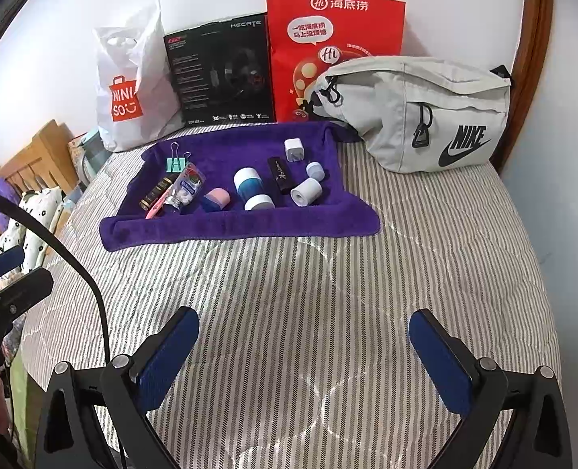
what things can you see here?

nike bag, white plastic bag, black box, red bag, purple cloth with small items, gripper jaws

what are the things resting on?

a beige striped cover

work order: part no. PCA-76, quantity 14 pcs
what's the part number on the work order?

the part number is PCA-76.

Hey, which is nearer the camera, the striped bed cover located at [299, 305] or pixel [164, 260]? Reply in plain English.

The striped bed cover located at [299, 305] is nearer the lens.

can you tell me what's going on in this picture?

black gripper jaws reach over a striped cover, with small items on a purple cloth and some bags and a black box behind it.

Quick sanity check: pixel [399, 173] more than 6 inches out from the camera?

yep

